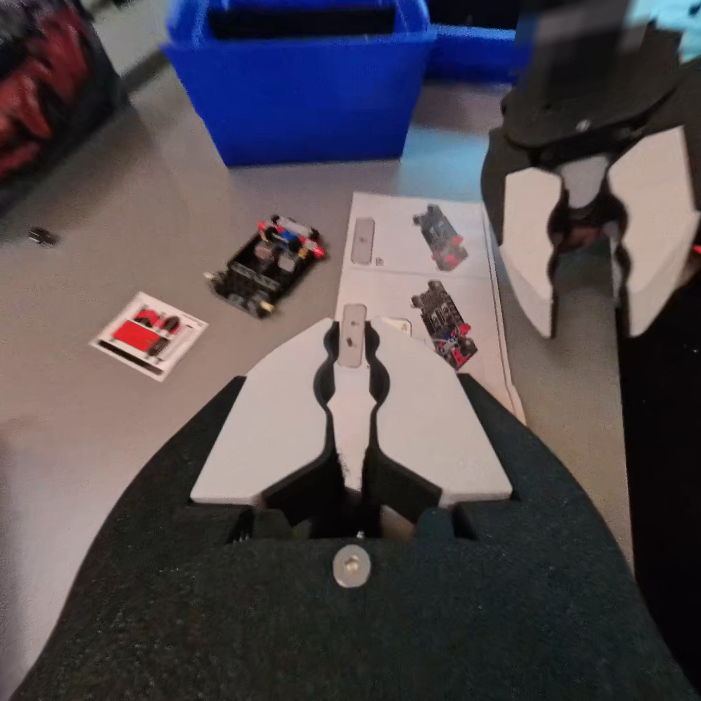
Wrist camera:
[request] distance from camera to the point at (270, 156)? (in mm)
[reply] 322 mm
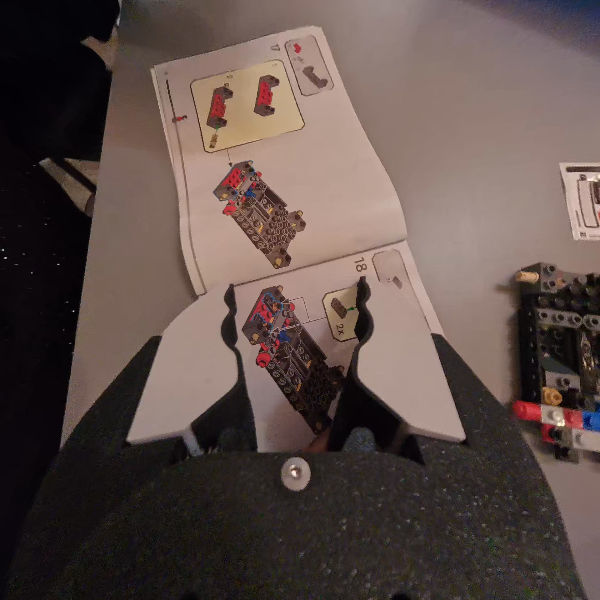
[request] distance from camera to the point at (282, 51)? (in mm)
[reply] 189 mm
